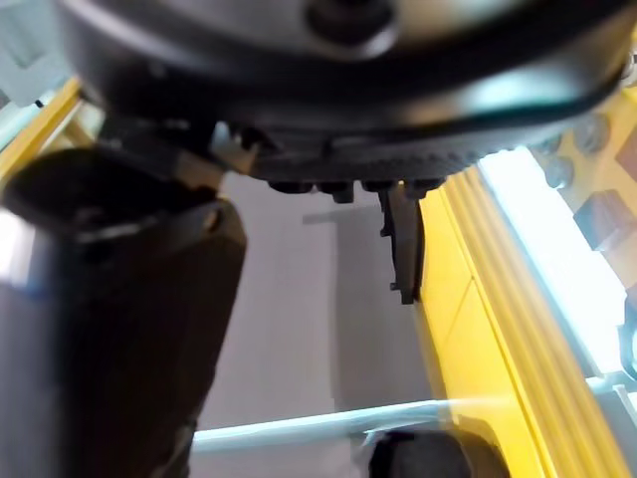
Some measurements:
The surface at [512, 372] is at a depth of 0.219 meters.
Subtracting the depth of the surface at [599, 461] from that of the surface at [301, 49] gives -0.115 meters.
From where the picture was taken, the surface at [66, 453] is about 0.048 meters away.
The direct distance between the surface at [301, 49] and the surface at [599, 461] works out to 0.245 meters.
